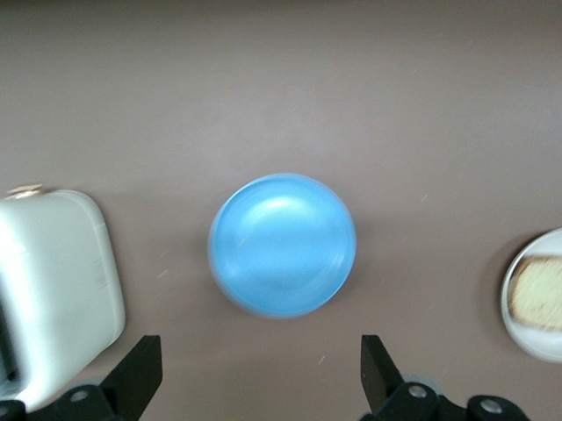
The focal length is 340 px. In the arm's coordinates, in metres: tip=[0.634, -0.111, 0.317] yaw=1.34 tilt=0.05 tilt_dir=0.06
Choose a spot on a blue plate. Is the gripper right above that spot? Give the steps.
Blue plate: pixel (283, 245)
Spot straight below the gripper: (273, 227)
Offset right in the image: about 0.013 m
Offset up in the image: about -0.025 m
Image right, in the arm's axes = (cos(yaw), sin(yaw)) = (cos(1.34), sin(1.34)) = (0.229, 0.973)
Image up, in the arm's axes = (-sin(yaw), cos(yaw)) = (-0.973, 0.229)
Move = offset right * image right + offset up * image up = 0.013 * (0.229, 0.973) + (-0.025) * (-0.973, 0.229) = (0.027, 0.007) m
Target = tip + move = (0.634, -0.111) + (0.027, 0.007) = (0.661, -0.104) m
Distance to move = sqrt(0.027^2 + 0.007^2) = 0.028 m
Lined up (within 0.02 m)? 0.028 >= 0.02, so no
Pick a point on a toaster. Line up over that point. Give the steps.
Toaster: pixel (54, 293)
Spot straight below the gripper: (273, 227)
Offset right in the image: about -0.232 m
Offset up in the image: about -0.042 m
Image right, in the arm's axes = (cos(yaw), sin(yaw)) = (cos(1.34), sin(1.34)) = (0.229, 0.973)
Image up, in the arm's axes = (-sin(yaw), cos(yaw)) = (-0.973, 0.229)
Move = offset right * image right + offset up * image up = -0.232 * (0.229, 0.973) + (-0.042) * (-0.973, 0.229) = (-0.012, -0.235) m
Target = tip + move = (0.634, -0.111) + (-0.012, -0.235) = (0.622, -0.346) m
Distance to move = sqrt((-0.012)^2 + (-0.235)^2) = 0.235 m
Lined up to begin with (within 0.02 m)? 0.235 >= 0.02, so no
